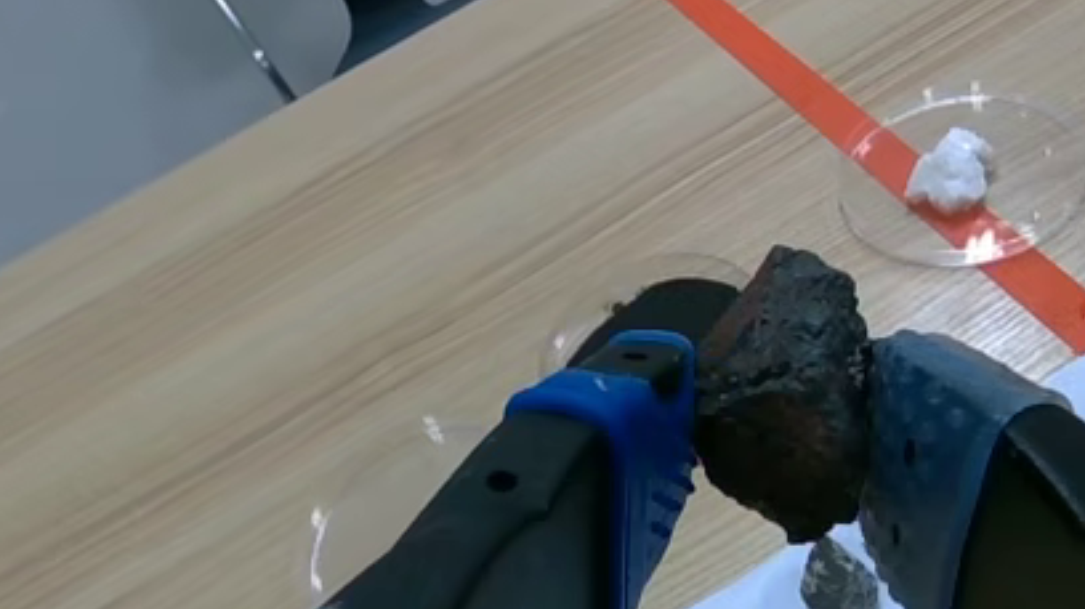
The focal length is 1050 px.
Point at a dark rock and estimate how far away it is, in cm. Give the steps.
Location: (785, 363)
Opposite edges: (700, 394), (865, 394)
Size in pixels = 865 - 700 = 165 px
True size ≈ 2.1 cm
Depth = focal length * true size / size in pixels = 1050 * 2.1 / 165 = 13.4 cm
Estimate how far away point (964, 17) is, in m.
0.451
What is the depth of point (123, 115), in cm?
103.1
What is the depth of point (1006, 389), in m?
0.113
